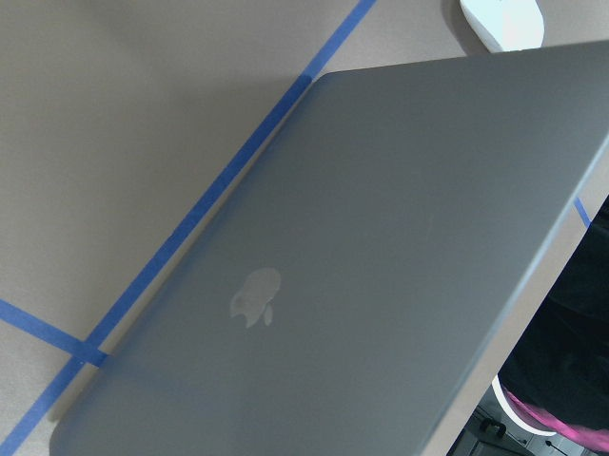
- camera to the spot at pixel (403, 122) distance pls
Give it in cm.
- 22.1 cm
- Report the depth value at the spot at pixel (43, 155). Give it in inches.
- 9.7 in
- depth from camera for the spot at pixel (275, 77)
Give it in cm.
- 30.6 cm
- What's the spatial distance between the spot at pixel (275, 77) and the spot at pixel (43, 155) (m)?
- 0.153 m
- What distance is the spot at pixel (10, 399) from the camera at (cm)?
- 26.2 cm
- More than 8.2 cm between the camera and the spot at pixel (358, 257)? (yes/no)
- yes
